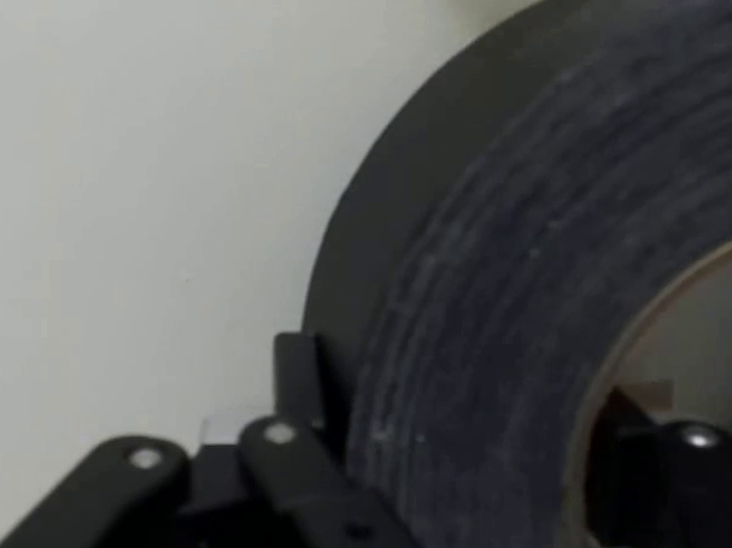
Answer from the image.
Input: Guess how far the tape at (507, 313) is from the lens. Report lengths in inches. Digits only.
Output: 4.9
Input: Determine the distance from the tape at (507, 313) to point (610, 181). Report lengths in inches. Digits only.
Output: 0.9
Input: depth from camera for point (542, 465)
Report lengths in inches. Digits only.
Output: 5.2
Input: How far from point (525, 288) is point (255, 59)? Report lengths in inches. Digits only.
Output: 3.6
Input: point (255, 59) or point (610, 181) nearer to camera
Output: point (610, 181)
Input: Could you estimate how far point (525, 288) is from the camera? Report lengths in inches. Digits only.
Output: 4.8
